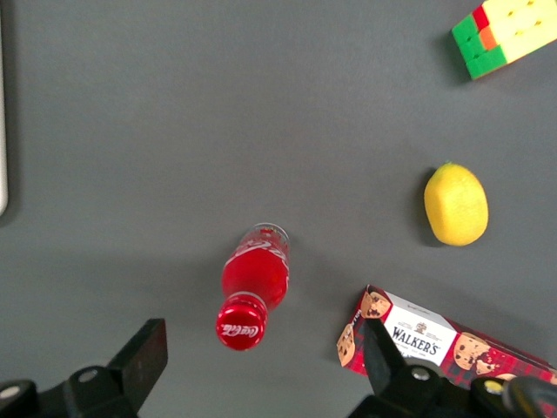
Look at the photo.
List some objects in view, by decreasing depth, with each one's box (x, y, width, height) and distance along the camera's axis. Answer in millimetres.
red cookie box: [337, 285, 220, 103], 343 mm
yellow lemon: [424, 162, 64, 84], 314 mm
colorful puzzle cube: [452, 0, 105, 79], 287 mm
red Coca-Cola bottle: [216, 223, 73, 127], 228 mm

